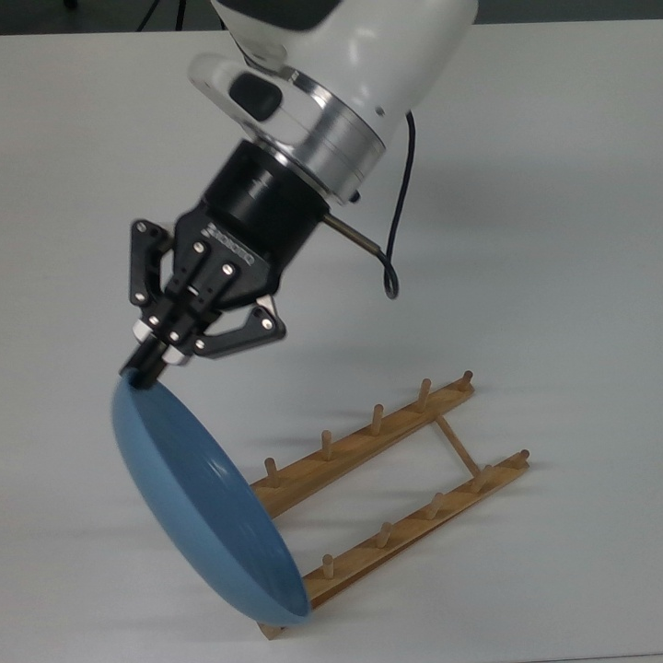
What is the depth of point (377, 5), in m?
0.517
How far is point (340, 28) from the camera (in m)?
0.523
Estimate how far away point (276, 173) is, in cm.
52.0
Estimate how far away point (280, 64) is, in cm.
59.8
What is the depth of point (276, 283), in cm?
55.4
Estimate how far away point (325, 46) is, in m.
0.524
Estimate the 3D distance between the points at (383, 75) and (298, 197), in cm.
9.4
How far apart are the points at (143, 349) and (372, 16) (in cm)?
26.1
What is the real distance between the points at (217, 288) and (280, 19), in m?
0.178
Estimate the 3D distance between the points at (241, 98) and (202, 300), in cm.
13.2
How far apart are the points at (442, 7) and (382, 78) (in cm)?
5.9
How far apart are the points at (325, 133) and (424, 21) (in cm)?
9.6
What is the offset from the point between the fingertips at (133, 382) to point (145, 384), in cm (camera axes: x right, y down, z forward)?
1.1, 0.1, -0.9
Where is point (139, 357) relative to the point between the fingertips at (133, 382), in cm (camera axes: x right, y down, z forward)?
0.7, -1.7, -0.8
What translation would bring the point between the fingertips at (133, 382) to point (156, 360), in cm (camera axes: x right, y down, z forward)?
1.8, -1.5, -1.0
